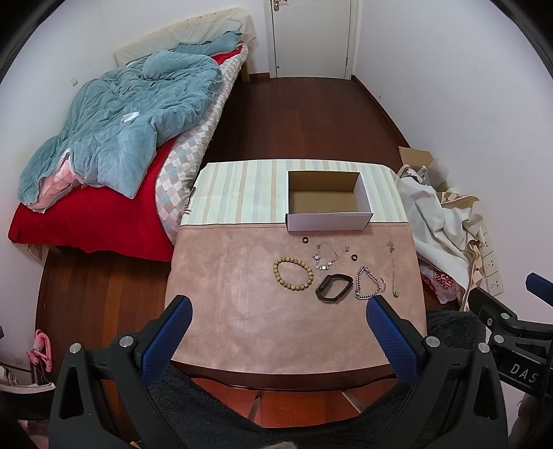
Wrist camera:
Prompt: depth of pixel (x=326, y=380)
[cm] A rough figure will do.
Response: 32

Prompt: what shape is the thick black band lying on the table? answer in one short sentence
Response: it's a rounded, oval ring shape.

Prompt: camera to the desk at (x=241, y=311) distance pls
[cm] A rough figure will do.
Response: 40

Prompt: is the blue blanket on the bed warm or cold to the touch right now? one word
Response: unknown

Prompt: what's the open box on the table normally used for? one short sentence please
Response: it's normally used for holding or storing things.

